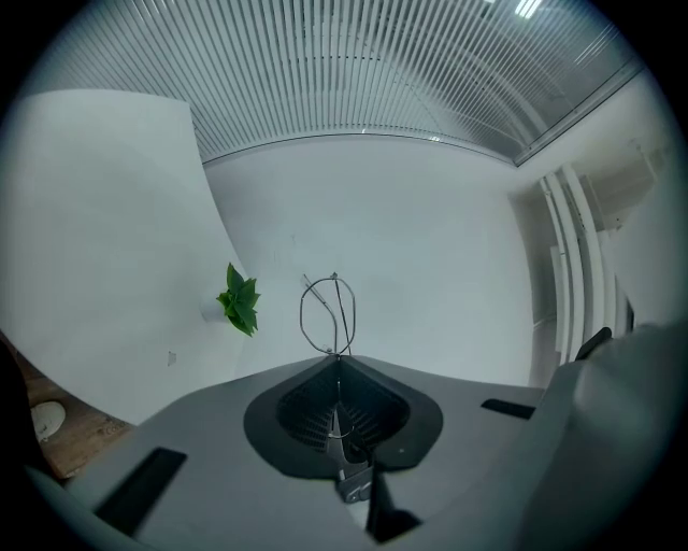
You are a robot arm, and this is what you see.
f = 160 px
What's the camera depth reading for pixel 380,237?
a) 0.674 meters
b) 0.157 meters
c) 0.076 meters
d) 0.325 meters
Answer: a) 0.674 meters
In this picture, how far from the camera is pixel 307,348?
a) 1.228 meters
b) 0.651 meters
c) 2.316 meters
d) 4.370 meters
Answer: b) 0.651 meters
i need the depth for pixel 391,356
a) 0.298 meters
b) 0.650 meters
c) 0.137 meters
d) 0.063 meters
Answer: b) 0.650 meters
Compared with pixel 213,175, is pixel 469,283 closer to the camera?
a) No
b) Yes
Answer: a) No
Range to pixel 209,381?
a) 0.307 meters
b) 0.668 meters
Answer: a) 0.307 meters
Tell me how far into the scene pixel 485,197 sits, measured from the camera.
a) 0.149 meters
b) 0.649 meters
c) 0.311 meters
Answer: b) 0.649 meters
